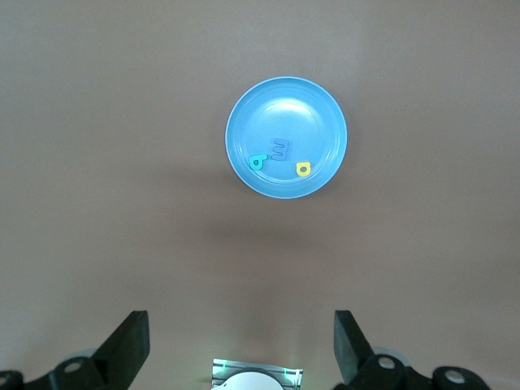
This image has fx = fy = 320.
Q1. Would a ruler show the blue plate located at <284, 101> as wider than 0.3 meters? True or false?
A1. False.

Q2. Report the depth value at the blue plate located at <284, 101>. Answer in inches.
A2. 20.2 inches.

